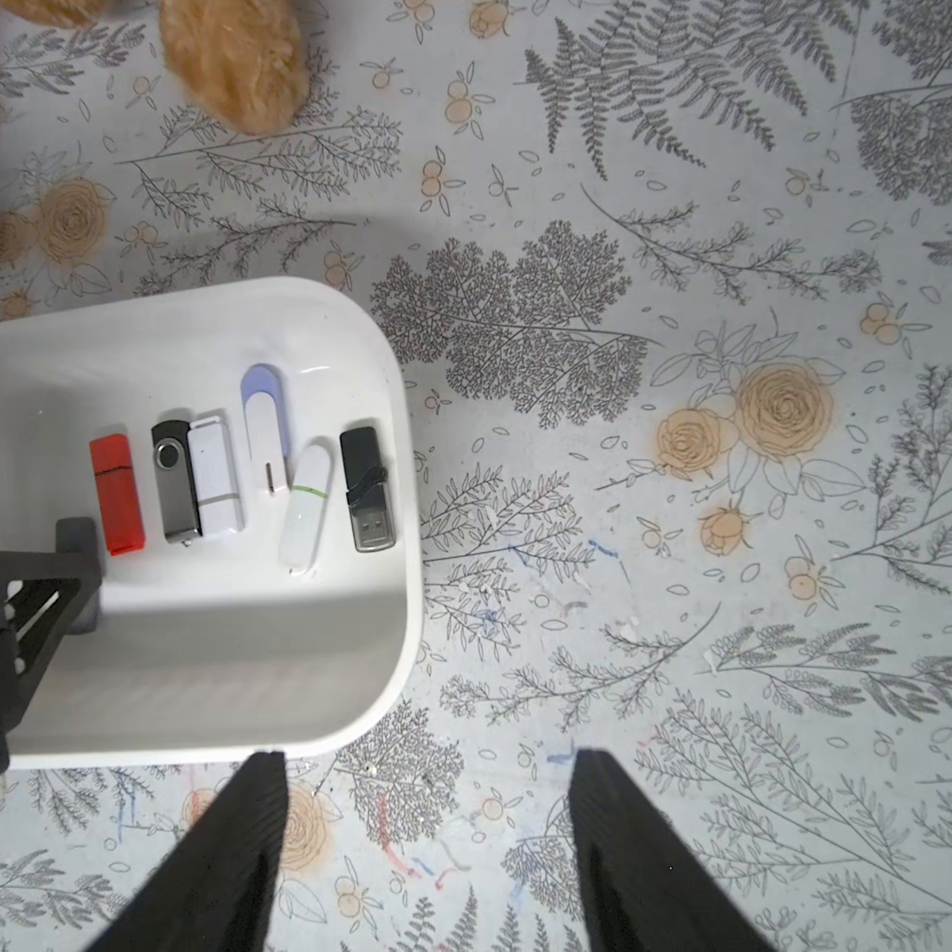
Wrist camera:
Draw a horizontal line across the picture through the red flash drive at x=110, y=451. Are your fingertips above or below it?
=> below
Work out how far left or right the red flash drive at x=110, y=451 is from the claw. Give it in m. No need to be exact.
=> 0.16 left
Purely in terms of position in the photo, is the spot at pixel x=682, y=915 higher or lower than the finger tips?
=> lower
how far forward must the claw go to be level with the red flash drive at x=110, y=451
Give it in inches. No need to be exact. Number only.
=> 7
